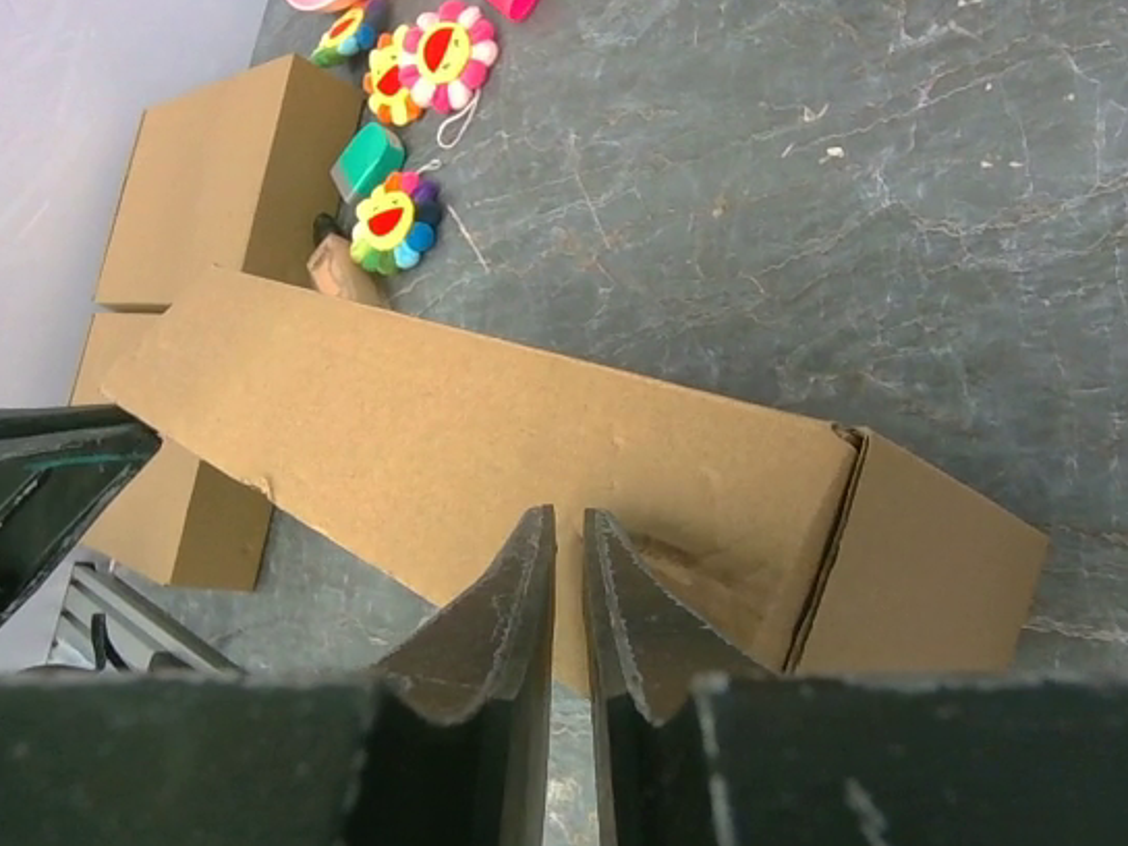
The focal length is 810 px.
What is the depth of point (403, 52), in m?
0.538
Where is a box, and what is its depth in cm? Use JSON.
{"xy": [836, 556], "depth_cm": 13.6}
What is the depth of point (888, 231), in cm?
32.9
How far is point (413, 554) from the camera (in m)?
0.174
